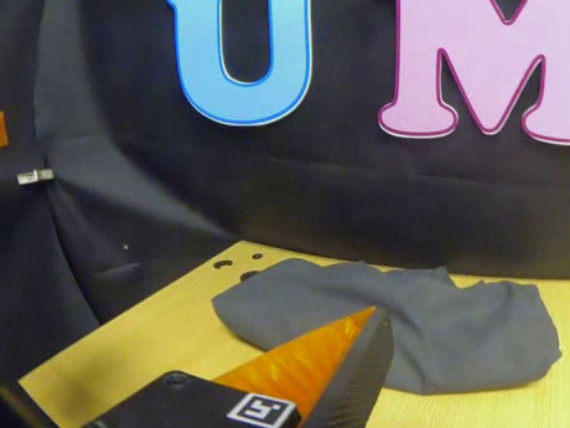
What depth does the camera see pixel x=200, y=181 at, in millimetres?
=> Roughly 884 millimetres.
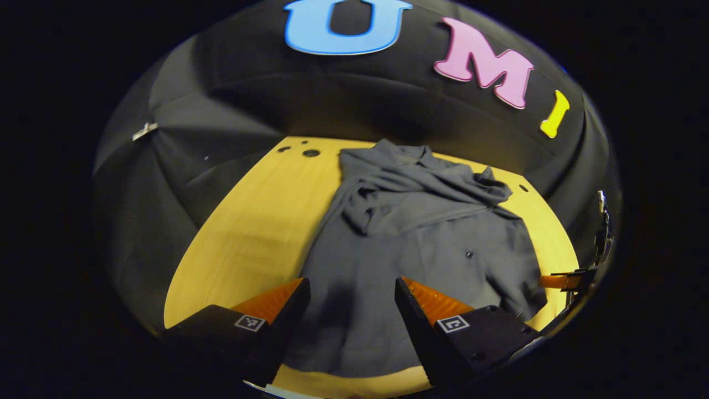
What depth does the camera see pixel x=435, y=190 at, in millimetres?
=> Roughly 347 millimetres.
